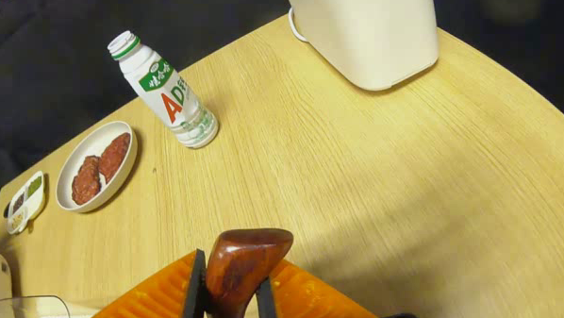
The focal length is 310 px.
Which is more close to camera, the dark wooden spoon near <238, 268> or the small divided dish near <27, 200>? Use a full sentence. Answer: From the camera's viewpoint, the closer of the dark wooden spoon near <238, 268> and the small divided dish near <27, 200> is the dark wooden spoon.
Which is more close to camera, the spot at <121, 12> or the white toaster near <365, 17>? Use a full sentence. Answer: From the camera's viewpoint, the closer of the spot at <121, 12> and the white toaster near <365, 17> is the white toaster near <365, 17>.
Which is more close to camera, the wooden table near <422, 183> or the spot at <207, 85>? Use a full sentence. Answer: From the camera's viewpoint, the closer of the wooden table near <422, 183> and the spot at <207, 85> is the wooden table near <422, 183>.
Which is more close to camera, the spot at <74, 231> or the small bottle near <168, 93>? Use a full sentence. Answer: From the camera's viewpoint, the closer of the spot at <74, 231> and the small bottle near <168, 93> is the small bottle near <168, 93>.
Which is more close to camera, the spot at <298, 91> or the spot at <464, 130>? Use a full sentence. Answer: From the camera's viewpoint, the closer of the spot at <298, 91> and the spot at <464, 130> is the spot at <464, 130>.
Which is more close to camera, the spot at <1, 224> or the spot at <354, 259>? Use a full sentence. Answer: From the camera's viewpoint, the closer of the spot at <1, 224> and the spot at <354, 259> is the spot at <354, 259>.
Checking: how far is the wooden table near <422, 183> from the small bottle near <168, 93> (cm)? Use a full sentence. Answer: distance from the wooden table near <422, 183> to the small bottle near <168, 93> is roughly 29.4 cm
In three-dimensional space, how far apart are the small divided dish near <27, 200> and the white toaster near <365, 17> (cm)? Use a full sentence. Answer: The small divided dish near <27, 200> and the white toaster near <365, 17> sit about 75.8 cm from each other.
